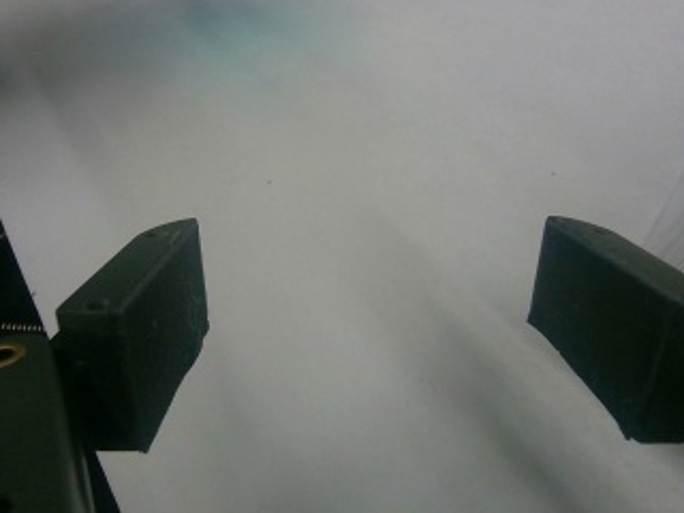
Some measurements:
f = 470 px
Using depth, how far is point <629, 424> from point <26, 37>?
41.8 cm
how far between point <638, 58> and point <135, 268>
19.6 cm
Estimate the distance from the camera to point <638, 58>.
17.9 cm
